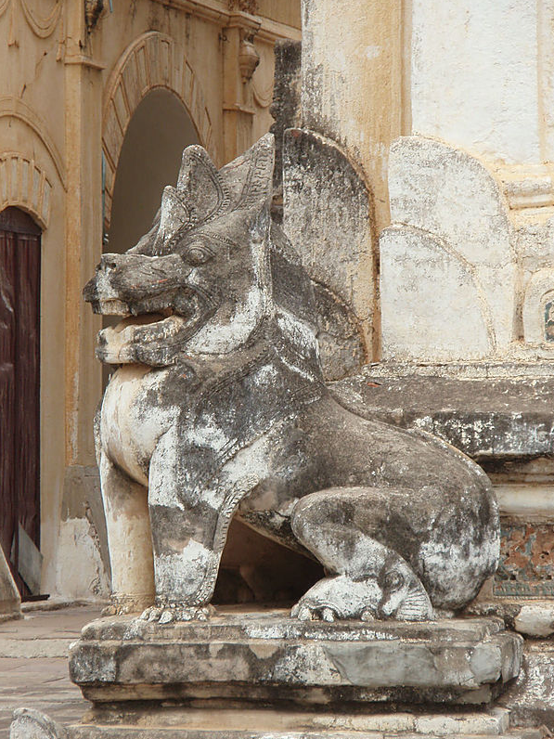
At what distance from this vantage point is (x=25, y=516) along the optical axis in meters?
19.5

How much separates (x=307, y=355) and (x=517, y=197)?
1175 millimetres

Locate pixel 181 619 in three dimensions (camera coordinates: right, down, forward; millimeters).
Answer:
(-244, 638, 8131)

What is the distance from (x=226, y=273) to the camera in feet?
27.6

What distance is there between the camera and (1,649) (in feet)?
45.3

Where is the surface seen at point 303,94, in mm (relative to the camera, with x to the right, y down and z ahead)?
(93, -946, 10965)

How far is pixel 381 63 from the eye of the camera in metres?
10.8

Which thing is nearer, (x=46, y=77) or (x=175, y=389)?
(x=175, y=389)

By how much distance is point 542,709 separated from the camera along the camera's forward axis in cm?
831

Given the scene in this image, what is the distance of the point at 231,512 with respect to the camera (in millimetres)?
8264

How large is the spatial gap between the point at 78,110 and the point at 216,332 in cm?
1218

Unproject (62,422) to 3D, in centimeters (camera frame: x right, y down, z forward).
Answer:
(-136, 34, 2022)

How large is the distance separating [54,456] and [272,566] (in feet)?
36.2

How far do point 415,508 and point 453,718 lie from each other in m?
0.61

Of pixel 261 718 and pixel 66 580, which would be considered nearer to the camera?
pixel 261 718

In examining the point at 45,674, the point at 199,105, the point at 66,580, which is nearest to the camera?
the point at 45,674

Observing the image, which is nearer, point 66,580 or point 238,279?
point 238,279

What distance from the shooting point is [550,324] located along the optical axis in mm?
9147

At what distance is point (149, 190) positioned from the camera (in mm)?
24588

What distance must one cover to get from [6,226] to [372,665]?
458 inches

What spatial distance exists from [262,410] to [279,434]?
0.08 meters

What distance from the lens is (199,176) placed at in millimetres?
8659

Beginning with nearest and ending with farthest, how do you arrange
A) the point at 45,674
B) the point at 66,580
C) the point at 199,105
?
the point at 45,674
the point at 66,580
the point at 199,105
